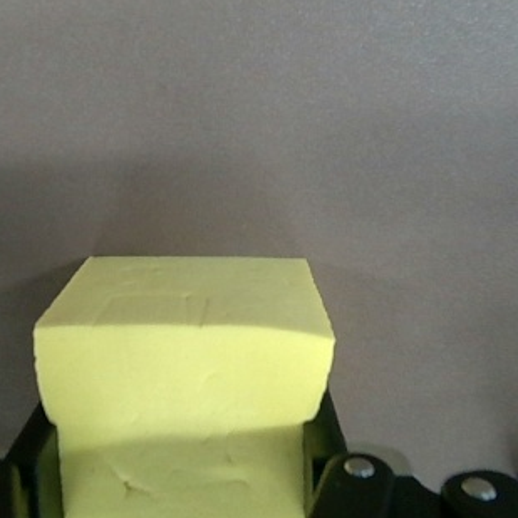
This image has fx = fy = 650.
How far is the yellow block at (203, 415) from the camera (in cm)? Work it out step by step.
True size ≈ 5.3 cm
Opposite edges: (51, 415), (310, 415)
Size in the image = 310 - 51 = 259 px
Distance = focal length × true size / size in the image = 650 × 5.3 / 259 = 13.3 cm
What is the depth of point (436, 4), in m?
0.178
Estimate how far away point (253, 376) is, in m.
0.126
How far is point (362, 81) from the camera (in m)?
0.181
